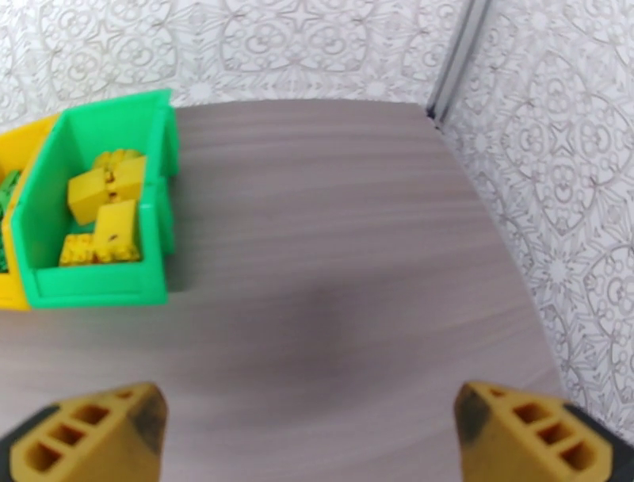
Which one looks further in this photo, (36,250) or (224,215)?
(224,215)

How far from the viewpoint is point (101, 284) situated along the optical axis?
0.595 ft

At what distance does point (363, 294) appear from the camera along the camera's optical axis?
250 millimetres

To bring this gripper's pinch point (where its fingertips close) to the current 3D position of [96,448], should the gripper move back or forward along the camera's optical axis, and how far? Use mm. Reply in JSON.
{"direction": "back", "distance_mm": 40}

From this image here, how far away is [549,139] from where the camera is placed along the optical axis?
0.291 m

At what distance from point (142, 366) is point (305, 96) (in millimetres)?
383

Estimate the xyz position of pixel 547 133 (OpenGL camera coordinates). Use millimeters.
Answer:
(271, 127, -294)

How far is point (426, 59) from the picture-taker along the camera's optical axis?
15.79 inches

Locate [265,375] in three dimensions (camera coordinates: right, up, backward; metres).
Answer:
(-0.033, -0.087, -0.205)

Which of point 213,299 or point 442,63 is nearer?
point 213,299

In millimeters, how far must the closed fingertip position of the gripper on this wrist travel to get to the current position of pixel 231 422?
127

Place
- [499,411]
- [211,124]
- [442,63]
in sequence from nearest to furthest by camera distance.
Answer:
[499,411] → [211,124] → [442,63]

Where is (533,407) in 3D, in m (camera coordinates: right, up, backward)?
(0.063, -0.047, -0.069)

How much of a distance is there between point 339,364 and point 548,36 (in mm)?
412

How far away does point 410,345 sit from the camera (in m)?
0.230

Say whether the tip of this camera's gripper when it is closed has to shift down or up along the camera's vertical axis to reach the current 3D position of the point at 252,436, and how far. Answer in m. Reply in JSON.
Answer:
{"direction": "down", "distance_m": 0.073}

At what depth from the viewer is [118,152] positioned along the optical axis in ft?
0.882

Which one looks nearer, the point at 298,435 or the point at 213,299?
the point at 298,435

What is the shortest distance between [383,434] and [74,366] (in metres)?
0.226

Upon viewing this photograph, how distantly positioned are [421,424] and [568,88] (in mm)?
365

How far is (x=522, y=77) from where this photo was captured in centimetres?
30.7

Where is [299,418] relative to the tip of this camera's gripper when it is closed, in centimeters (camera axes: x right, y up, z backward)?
(-1.2, -6.4, -10.1)

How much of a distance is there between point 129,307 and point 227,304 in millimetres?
77

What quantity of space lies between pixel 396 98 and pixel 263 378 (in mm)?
425

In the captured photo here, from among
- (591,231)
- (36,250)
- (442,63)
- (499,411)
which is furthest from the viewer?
(442,63)

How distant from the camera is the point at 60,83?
29.1 cm

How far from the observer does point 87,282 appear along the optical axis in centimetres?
17.8
